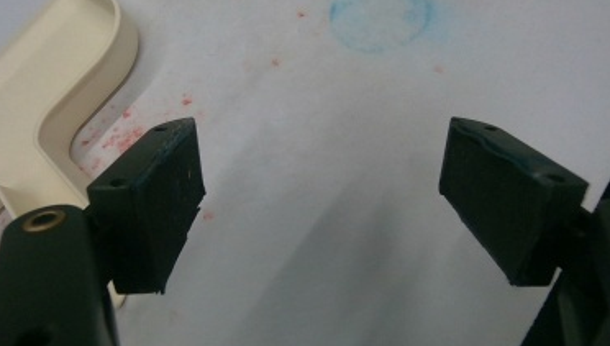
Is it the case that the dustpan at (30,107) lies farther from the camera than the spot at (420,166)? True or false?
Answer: True
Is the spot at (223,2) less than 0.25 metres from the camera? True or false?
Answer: True
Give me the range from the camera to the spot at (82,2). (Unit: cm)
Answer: 20.8 centimetres
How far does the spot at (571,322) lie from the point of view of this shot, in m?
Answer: 0.068 metres
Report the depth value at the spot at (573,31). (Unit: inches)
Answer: 5.4 inches
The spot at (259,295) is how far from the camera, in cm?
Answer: 12.8 centimetres
